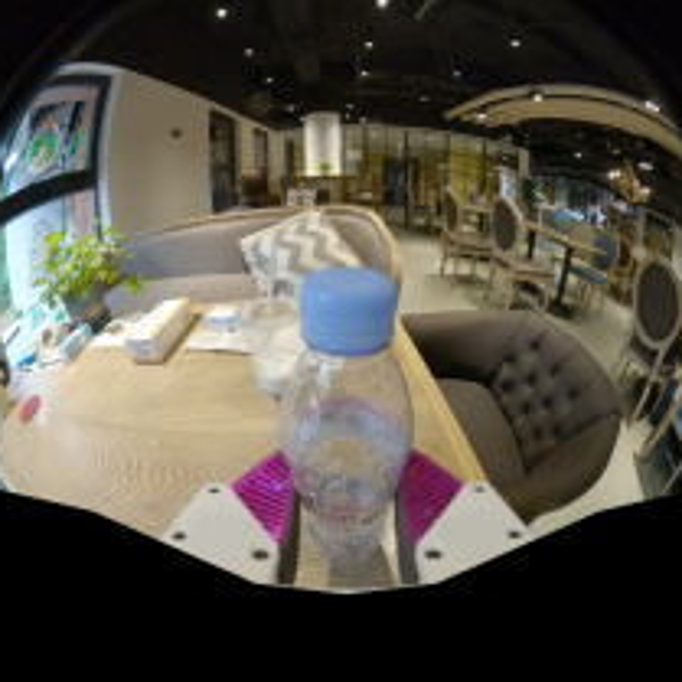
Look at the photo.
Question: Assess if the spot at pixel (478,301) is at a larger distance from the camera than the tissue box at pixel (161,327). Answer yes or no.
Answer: Yes.

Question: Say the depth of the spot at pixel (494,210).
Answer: 1932 mm.

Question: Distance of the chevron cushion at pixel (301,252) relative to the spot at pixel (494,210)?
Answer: 1760 mm.

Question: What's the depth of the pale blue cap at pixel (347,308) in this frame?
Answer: 74 mm.

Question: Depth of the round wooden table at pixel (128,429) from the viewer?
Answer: 287 mm.

